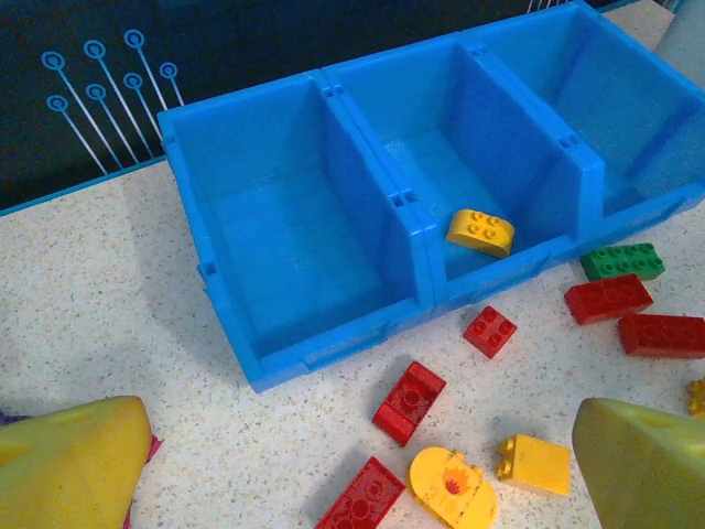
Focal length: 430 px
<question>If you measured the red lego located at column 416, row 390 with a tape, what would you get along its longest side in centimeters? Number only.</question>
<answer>5.9</answer>
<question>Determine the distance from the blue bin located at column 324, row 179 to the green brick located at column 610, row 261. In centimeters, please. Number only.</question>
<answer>29.7</answer>
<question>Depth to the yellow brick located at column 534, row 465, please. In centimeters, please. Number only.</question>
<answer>30.0</answer>
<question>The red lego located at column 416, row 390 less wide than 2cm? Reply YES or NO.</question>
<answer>NO</answer>
